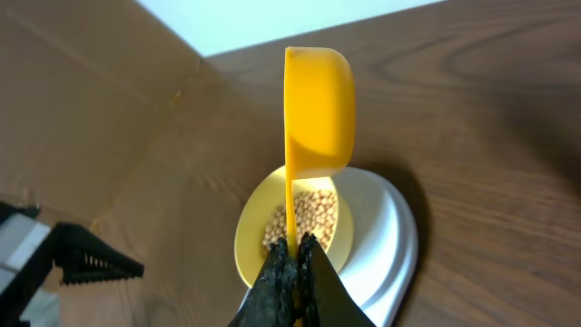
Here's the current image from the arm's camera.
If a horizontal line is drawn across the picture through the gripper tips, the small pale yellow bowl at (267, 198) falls above it.
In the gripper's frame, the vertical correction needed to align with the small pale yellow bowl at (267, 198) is 86 millimeters down.
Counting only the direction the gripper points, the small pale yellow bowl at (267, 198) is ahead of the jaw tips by 184 millimeters.
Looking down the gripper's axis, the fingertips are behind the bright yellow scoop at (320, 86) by 47 millimeters.
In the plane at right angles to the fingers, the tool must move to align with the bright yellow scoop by 13 millimeters to the right and 50 millimeters up.
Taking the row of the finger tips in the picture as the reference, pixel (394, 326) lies below it.
